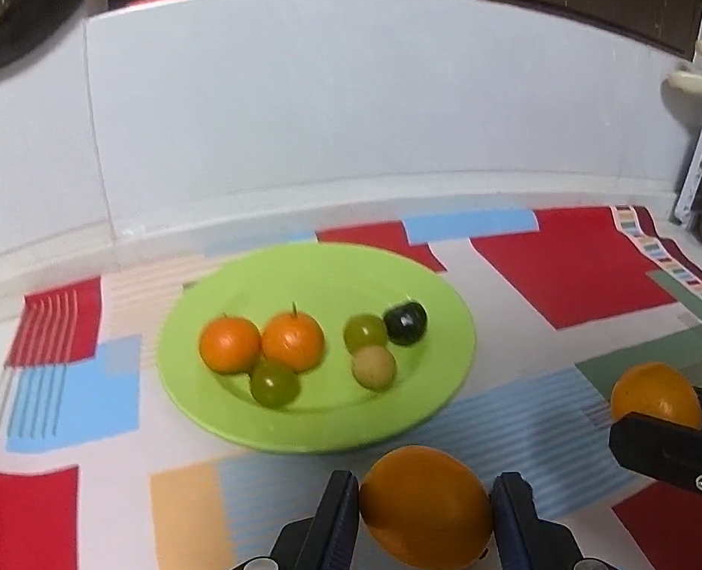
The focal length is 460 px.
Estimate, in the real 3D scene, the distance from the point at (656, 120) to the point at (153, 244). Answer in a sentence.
The distance of the point at (656, 120) from the point at (153, 244) is about 603 millimetres.

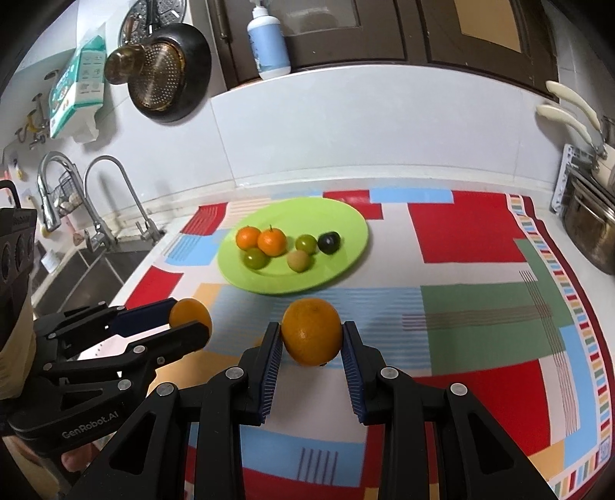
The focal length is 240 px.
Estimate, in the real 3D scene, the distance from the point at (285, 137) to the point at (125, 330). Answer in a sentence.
The distance of the point at (285, 137) from the point at (125, 330) is about 387 millimetres.

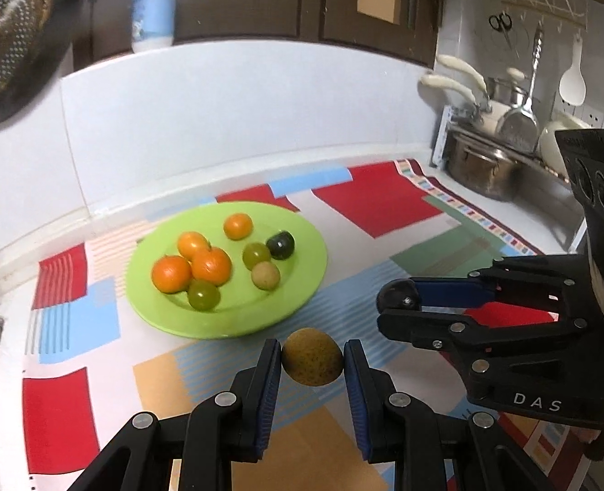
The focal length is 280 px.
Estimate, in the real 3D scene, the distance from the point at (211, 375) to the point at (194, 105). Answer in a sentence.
The distance of the point at (211, 375) from the point at (194, 105) is about 327 millimetres.

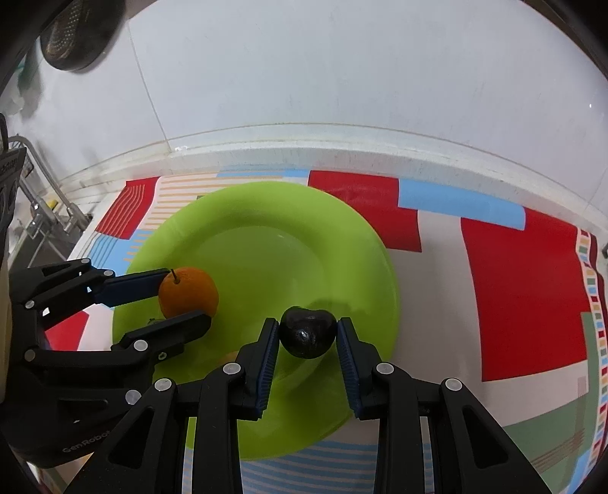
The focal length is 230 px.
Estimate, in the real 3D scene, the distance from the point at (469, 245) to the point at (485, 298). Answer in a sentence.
The distance of the point at (469, 245) from the point at (485, 298) is about 51 millimetres.

